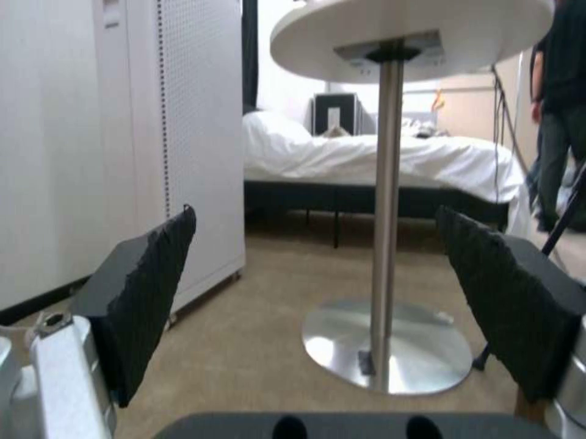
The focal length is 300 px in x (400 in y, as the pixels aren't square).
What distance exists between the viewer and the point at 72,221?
1276mm

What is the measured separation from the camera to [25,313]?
112.0 centimetres

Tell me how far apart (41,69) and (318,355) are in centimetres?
130.6

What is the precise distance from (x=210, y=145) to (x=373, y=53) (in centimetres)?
66.5

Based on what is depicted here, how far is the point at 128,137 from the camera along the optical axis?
977mm

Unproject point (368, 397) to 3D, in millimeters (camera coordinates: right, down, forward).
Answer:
(189, 343, 748)

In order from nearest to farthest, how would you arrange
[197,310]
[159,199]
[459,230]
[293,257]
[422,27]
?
[459,230] < [422,27] < [159,199] < [197,310] < [293,257]

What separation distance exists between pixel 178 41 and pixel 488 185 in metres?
1.643

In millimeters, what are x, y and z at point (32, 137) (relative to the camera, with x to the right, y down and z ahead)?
(-1001, -231, 1112)

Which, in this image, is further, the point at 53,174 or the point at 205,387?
the point at 53,174

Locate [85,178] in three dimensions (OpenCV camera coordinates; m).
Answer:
(-0.943, -0.135, 1.321)

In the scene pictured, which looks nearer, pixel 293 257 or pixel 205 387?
pixel 205 387

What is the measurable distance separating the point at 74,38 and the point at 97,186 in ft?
1.584

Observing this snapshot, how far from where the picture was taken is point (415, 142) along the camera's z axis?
177.1cm

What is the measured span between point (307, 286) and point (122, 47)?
1009 millimetres

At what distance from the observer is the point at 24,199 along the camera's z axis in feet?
3.604

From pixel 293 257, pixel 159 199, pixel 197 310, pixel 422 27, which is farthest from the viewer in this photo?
pixel 293 257

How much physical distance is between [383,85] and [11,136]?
1295 mm

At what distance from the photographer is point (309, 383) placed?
0.797m

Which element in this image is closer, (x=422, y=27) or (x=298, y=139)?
(x=422, y=27)

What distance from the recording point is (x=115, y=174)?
3.343 feet

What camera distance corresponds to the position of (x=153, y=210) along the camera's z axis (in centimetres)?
97.5

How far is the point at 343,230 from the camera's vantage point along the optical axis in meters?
2.434
